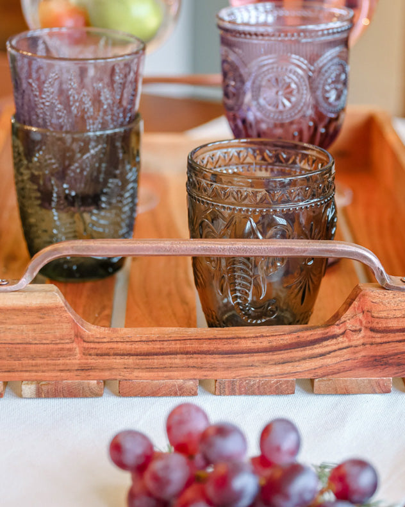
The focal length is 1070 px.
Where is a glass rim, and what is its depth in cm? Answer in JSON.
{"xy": [261, 144], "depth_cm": 64.8}
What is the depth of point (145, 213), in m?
0.819
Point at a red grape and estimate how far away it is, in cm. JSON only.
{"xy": [186, 427], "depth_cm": 49.7}
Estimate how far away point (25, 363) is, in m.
0.581
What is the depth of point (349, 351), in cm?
58.8
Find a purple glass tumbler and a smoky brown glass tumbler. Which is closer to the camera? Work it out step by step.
Purple glass tumbler: pixel (76, 77), depth ≈ 66.4 cm
Smoky brown glass tumbler: pixel (260, 214), depth ≈ 58.8 cm
Compare the depths: 58.8 < 66.4
Answer: smoky brown glass tumbler
